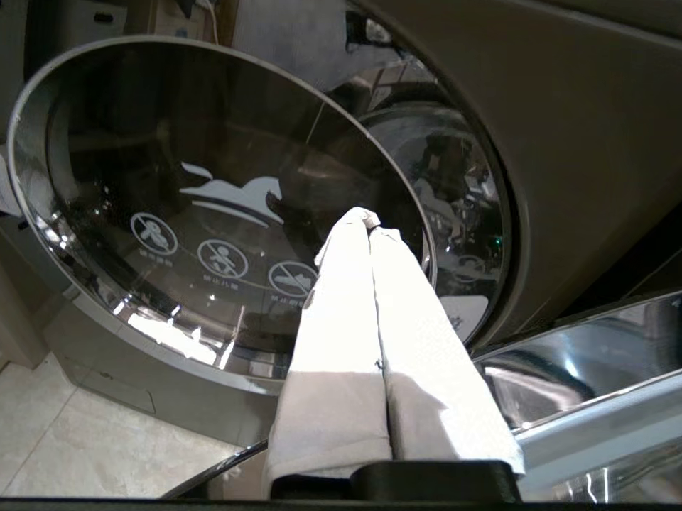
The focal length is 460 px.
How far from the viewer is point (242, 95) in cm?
30.6

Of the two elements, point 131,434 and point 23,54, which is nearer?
point 23,54

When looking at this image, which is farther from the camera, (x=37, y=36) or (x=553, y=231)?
(x=553, y=231)

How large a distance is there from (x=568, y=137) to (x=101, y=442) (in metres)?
0.95

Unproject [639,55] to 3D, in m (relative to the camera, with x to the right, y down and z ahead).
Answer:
(0.149, -0.100, 0.236)

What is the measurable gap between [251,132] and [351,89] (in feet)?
0.29

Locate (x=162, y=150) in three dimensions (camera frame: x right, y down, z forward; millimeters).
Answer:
(-141, -83, 363)

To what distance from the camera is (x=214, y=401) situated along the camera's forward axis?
2.414ft

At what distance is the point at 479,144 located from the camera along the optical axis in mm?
296

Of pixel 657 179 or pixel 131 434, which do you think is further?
pixel 131 434

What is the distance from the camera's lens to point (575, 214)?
33.3 centimetres

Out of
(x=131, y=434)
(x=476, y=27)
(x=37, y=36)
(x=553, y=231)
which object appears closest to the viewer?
(x=476, y=27)

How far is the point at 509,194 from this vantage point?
323 mm

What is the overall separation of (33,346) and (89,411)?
0.605 ft

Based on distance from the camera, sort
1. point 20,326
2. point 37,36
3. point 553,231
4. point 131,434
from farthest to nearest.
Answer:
point 131,434 → point 20,326 → point 553,231 → point 37,36

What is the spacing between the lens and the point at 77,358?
72.6 cm

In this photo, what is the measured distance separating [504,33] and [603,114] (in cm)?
8.0

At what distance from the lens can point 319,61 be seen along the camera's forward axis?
0.881 ft

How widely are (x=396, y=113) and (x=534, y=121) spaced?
0.08 m

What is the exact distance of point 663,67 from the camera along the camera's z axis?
0.24m

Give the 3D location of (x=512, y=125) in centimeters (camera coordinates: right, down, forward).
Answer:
(10.3, -7.8, 28.2)

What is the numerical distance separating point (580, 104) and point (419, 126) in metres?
0.09

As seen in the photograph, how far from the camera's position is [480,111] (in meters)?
0.28
